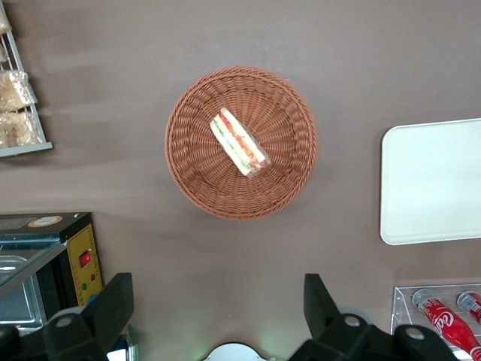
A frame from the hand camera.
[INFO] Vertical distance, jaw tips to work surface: 18.5 inches
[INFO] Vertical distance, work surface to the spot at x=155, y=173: 0.0 inches
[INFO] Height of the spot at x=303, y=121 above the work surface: 2.0 inches
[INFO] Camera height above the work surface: 24.3 inches
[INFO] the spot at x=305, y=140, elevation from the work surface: 1.7 inches
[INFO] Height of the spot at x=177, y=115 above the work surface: 2.2 inches
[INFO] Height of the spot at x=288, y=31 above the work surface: 0.0 inches
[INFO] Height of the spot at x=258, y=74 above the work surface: 2.3 inches
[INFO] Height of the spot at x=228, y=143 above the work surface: 3.5 inches
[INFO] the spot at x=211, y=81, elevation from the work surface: 2.2 inches
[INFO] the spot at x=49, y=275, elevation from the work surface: 5.7 inches
